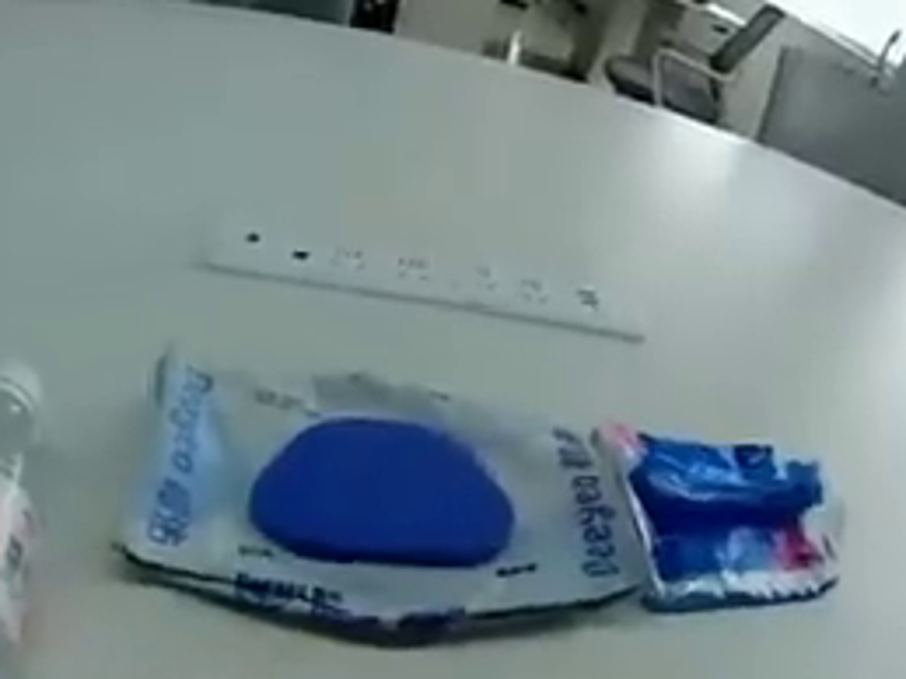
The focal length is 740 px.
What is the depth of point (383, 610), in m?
0.268
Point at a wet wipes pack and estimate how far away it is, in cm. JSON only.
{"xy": [362, 505], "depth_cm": 29.7}
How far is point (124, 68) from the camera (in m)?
0.583
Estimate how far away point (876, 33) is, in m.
2.734
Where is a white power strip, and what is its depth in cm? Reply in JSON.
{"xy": [250, 246], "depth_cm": 42.7}
